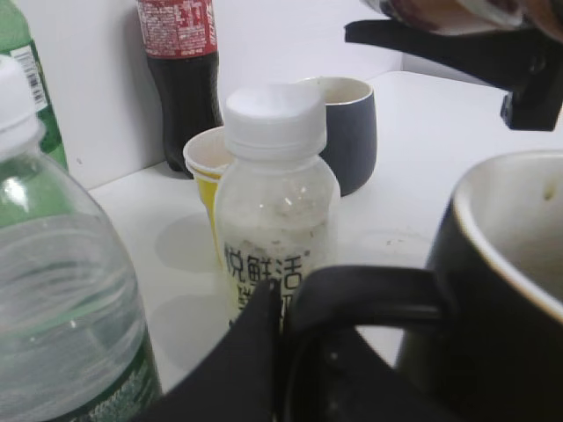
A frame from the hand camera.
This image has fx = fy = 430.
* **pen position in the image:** not in the image
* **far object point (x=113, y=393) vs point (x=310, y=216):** point (x=310, y=216)
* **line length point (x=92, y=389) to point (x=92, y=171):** 30.4 cm
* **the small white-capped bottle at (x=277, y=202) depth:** 16.5 cm
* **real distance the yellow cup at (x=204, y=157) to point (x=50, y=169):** 15.7 cm
